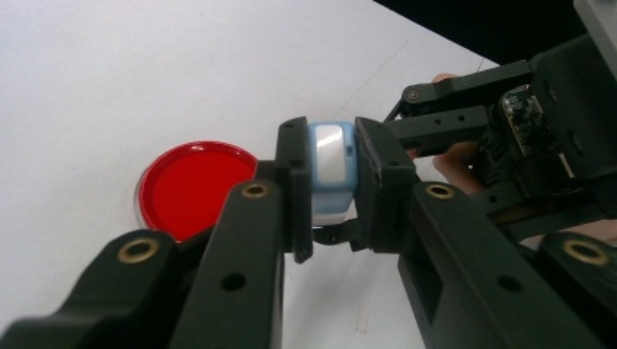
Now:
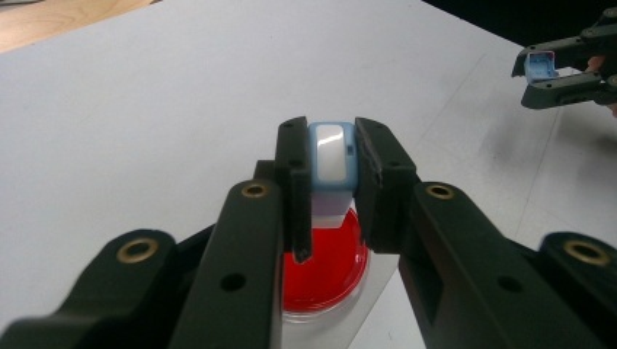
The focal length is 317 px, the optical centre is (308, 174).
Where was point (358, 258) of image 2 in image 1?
hidden
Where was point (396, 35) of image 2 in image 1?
[327, 19]
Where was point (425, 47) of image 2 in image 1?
[353, 31]
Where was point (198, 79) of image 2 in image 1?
[120, 46]
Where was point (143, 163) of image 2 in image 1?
[52, 121]
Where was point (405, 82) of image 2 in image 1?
[330, 60]
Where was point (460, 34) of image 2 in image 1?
[388, 22]
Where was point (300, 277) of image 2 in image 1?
[205, 221]
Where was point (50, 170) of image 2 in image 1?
out of view
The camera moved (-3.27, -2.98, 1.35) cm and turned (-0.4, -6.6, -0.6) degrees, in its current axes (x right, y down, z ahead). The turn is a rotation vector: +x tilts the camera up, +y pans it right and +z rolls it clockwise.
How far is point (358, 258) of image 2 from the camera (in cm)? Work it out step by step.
Match in image 1: hidden, so can't triangulate
Depth ≈ 17.7 cm
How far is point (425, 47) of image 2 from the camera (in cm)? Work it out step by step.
Match in image 1: (353, 31)
Lens distortion: small
Corrected for the turn = (353, 31) rotated by (0.4, 6.6, 0.6) degrees = (393, 26)
Shift in x = 393 - 425 = -32 px
Pixels from centre = 393 - 308 = 85 px
Depth = (focal length × move right - pixels from centre × move ahead) / shift = (317 × (-3.27) - 85 × 1.35) / (-32) = (-1036.59 - 114.75) / (-32) = -1151.34 / (-32) = 36.0 cm
